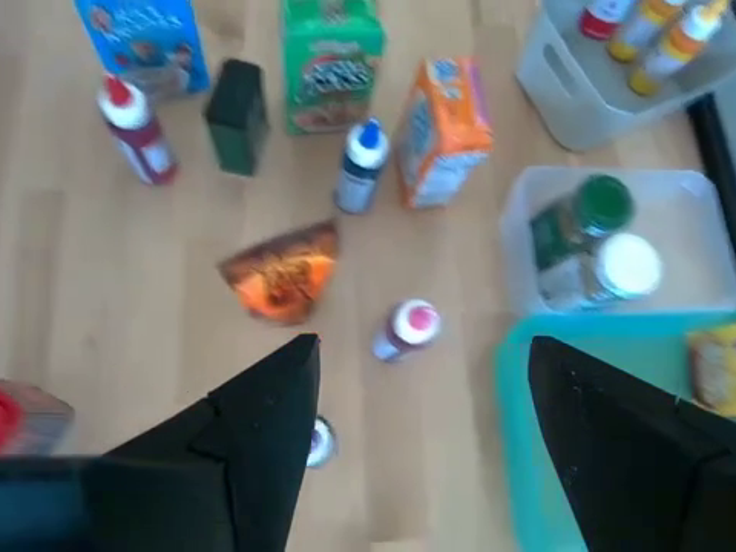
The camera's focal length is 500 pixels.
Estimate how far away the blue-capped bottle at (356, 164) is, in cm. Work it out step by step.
Physical size ≈ 2.9 cm
Endpoints: (343, 161), (380, 170)
Size in the image = √((380 - 343)² + (170 - 161)²) = 38 px
Distance = focal length × physical size / size in the image = 500 × 2.9 / 38 = 38.2 cm
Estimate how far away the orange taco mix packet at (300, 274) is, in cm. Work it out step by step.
Physical size ≈ 7.2 cm
Endpoints: (239, 299), (334, 261)
Size in the image = √((334 - 239)² + (299 - 261)²) = 102 px
Distance = focal length × physical size / size in the image = 500 × 7.2 / 102 = 35.3 cm
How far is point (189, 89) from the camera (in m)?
0.45
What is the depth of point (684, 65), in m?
0.53
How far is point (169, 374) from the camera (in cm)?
38.1
